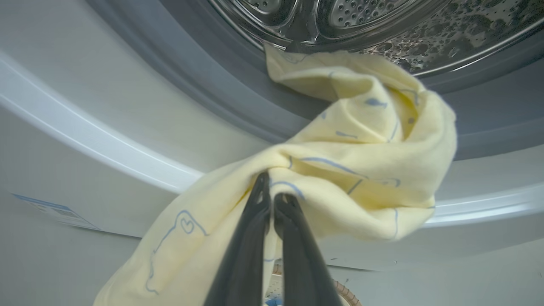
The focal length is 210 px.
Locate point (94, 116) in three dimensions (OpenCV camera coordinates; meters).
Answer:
(-0.099, -0.017, 0.112)

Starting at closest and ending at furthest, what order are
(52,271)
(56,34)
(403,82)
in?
(56,34)
(403,82)
(52,271)

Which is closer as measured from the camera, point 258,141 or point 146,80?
point 146,80

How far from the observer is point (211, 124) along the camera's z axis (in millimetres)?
119

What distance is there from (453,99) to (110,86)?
0.220 m

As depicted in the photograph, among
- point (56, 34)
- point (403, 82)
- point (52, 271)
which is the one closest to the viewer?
point (56, 34)

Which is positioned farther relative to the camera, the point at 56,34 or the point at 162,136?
the point at 162,136

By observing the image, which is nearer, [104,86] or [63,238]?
[104,86]

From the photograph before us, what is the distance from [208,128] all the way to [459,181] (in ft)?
0.659

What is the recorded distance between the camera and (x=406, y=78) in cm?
11.7

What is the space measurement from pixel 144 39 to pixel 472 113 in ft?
0.645

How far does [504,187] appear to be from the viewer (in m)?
0.166

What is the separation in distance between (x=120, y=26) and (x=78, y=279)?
1.343 feet

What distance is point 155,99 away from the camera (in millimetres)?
104

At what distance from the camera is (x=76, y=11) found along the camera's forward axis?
70mm

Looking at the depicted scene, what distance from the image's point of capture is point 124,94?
10.1 cm

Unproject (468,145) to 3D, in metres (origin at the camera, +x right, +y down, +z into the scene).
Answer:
(0.123, -0.001, 0.127)

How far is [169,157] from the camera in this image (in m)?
0.145

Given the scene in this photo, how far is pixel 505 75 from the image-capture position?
141 mm

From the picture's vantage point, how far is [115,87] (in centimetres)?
9.8

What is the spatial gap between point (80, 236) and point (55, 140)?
0.325m

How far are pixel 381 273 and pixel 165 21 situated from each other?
20.69 inches

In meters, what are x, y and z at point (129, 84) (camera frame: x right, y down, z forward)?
(-0.068, -0.030, 0.097)
